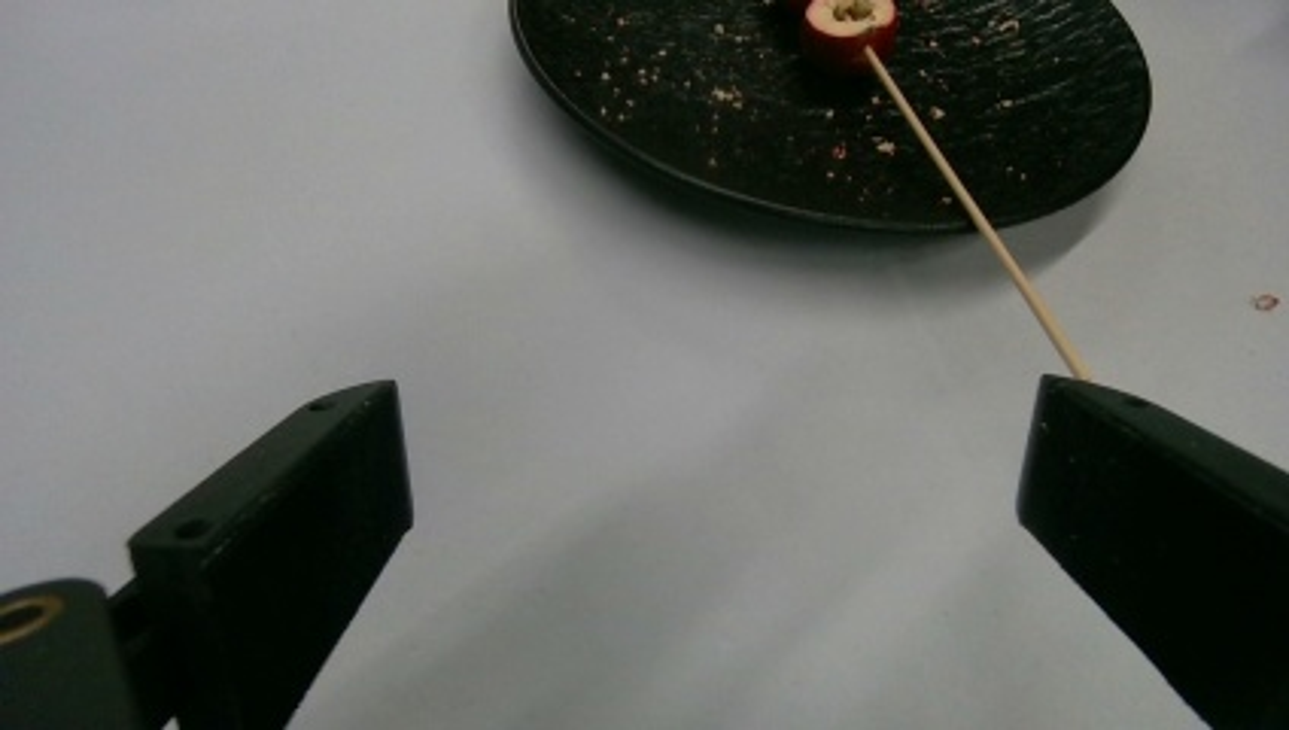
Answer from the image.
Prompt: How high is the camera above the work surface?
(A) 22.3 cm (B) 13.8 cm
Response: B

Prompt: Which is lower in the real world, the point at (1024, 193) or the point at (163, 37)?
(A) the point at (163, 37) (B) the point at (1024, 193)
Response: A

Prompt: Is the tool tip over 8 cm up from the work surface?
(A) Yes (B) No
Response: B

